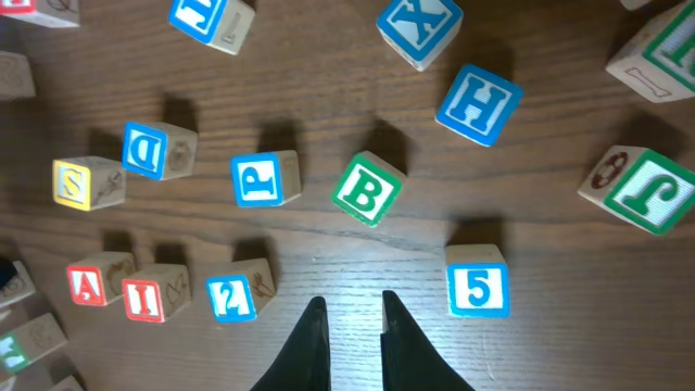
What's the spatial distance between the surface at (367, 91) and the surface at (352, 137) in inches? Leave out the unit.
1.1
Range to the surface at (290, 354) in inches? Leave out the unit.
2.6
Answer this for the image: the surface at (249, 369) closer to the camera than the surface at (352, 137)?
no
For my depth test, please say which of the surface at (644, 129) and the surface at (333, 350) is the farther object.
surface at (333, 350)
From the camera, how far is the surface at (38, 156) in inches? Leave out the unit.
10.8
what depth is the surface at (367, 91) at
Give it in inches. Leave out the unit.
8.2
